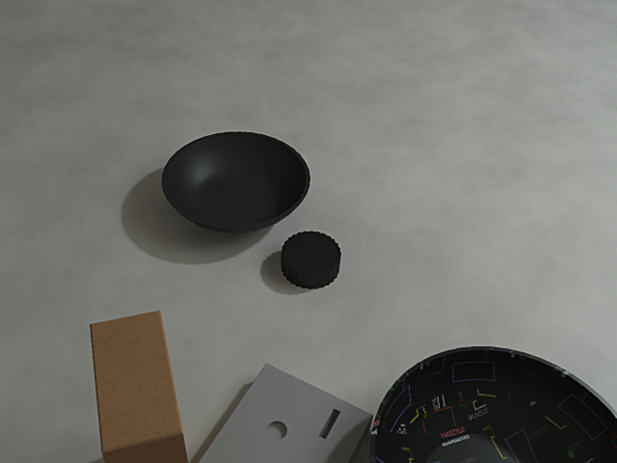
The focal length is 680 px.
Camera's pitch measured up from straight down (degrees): 45
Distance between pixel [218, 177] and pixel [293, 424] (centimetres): 22.6
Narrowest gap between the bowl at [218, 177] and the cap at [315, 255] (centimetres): 1.3
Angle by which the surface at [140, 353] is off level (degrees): 0
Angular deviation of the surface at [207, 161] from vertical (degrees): 43
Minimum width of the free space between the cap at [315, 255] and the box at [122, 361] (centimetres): 12.7
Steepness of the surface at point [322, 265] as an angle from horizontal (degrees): 0
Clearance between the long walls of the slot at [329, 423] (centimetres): 0.4
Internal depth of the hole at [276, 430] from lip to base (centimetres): 0.3
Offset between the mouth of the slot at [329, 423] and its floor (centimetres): 0.8
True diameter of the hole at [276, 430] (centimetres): 1.1
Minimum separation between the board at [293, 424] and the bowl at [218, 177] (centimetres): 10.1
